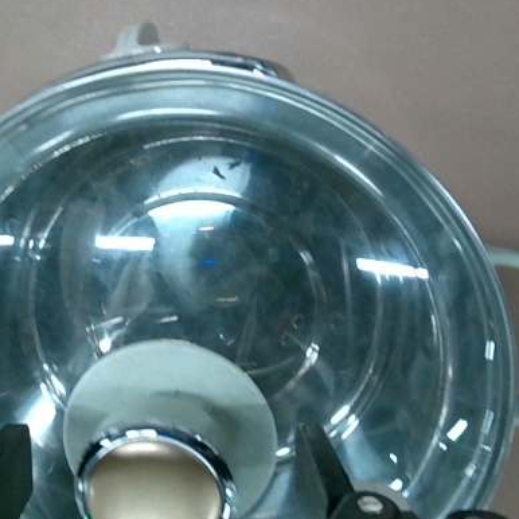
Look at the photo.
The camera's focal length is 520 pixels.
What's the spacing between the jaw tips and the tan knob at [153, 498], in centimeters? Spell it out.
=> Two centimetres.
